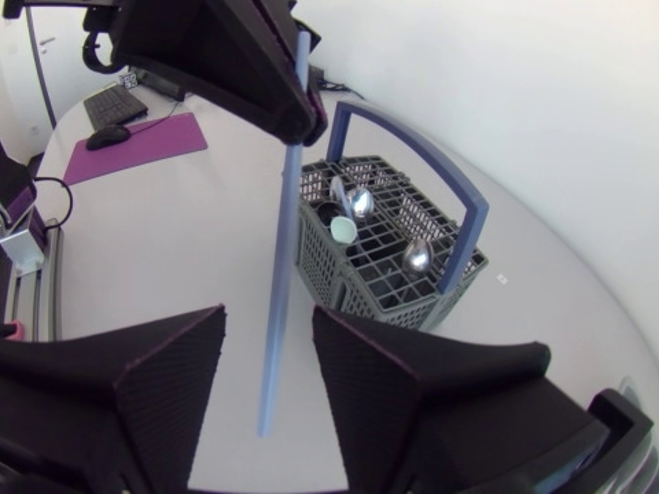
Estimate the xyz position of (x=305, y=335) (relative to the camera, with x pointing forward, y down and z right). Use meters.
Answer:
(0.350, 0.102, -0.025)

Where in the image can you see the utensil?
(278,275)

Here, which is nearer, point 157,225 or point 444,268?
point 444,268

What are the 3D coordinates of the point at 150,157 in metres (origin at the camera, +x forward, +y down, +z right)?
(0.577, -0.196, -0.383)

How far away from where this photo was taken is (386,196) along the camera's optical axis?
360mm

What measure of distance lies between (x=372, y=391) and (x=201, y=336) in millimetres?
59

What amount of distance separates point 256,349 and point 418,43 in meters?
0.82

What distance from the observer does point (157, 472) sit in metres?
0.06

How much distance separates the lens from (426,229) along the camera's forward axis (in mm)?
332

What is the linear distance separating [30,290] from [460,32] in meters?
0.98

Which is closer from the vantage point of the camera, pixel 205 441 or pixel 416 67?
pixel 205 441

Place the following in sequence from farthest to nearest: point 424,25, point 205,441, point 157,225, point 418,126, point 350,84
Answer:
point 350,84, point 418,126, point 424,25, point 157,225, point 205,441

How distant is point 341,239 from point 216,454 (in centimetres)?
24.1

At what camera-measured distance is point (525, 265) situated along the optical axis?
0.48 m

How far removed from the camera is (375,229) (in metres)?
0.32

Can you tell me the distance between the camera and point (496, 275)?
458mm

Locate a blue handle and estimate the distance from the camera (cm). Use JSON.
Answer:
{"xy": [420, 147], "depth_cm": 24.4}

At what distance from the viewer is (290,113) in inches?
3.25

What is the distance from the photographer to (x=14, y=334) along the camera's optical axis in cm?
21.5
